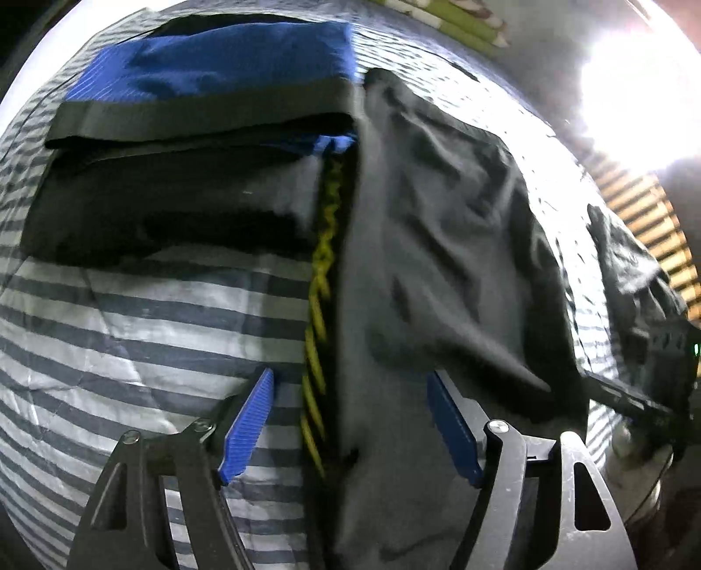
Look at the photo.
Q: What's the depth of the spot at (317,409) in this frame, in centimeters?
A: approx. 12.4 centimeters
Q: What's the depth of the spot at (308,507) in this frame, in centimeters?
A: approx. 10.9 centimeters
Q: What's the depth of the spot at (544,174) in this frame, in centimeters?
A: approx. 34.0 centimeters
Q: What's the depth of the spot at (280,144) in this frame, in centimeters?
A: approx. 12.0 centimeters
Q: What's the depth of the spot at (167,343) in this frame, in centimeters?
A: approx. 11.0 centimeters
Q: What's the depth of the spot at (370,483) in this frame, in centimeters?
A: approx. 11.9 centimeters
